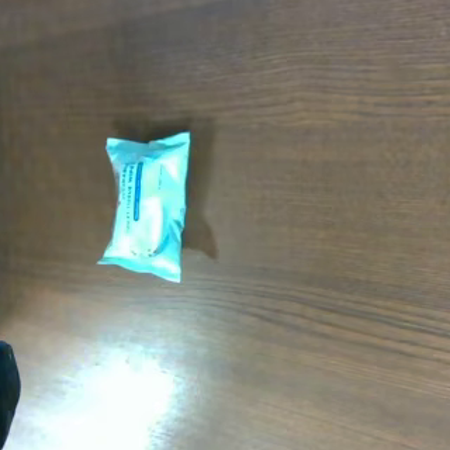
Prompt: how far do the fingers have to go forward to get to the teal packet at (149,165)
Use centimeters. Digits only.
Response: 28.5

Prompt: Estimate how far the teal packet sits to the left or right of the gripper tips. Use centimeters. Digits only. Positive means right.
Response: -7.5

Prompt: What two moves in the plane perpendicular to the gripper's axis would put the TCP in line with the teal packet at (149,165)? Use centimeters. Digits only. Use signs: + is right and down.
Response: (-7.5, 5.9)

